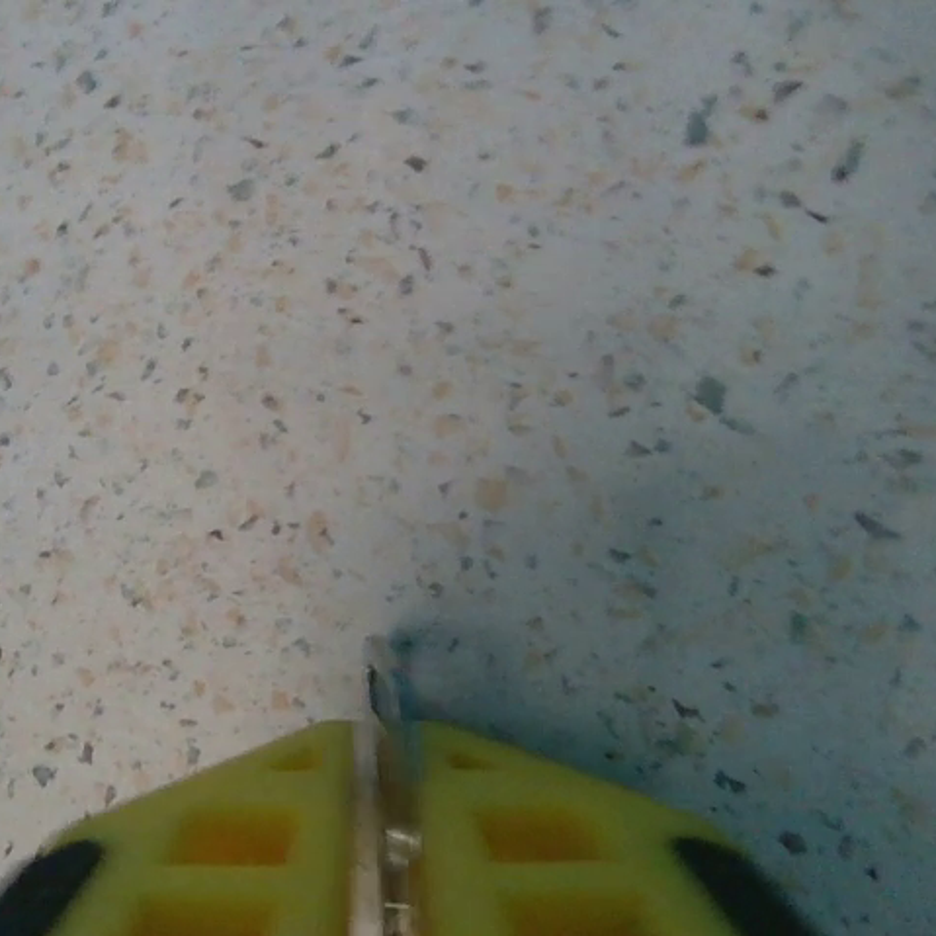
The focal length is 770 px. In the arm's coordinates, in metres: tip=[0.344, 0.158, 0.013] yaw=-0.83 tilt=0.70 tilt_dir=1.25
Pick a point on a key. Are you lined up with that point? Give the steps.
Key: at (382, 688)
Where the gripper would land, going straight down: (383, 760)
Error right in the image ≈ 0.000 m
Error up in the image ≈ 0.008 m
Image right, in the arm's axes = (cos(yaw), sin(yaw)) = (cos(-0.83), sin(-0.83)) = (0.675, -0.738)
Image up, in the arm's axes = (-sin(yaw), cos(yaw)) = (0.738, 0.675)
Move = error right × image right + error up × image up = 0.000 × (0.675, -0.738) + 0.008 × (0.738, 0.675) = (0.006, 0.005) m
Goal = tip + move = (0.344, 0.158) + (0.006, 0.005) = (0.350, 0.163) m
Distance to move = √(0.006² + 0.005²) = 0.008 m
Lined up (within 0.02 m)? 0.008 < 0.02, so yes
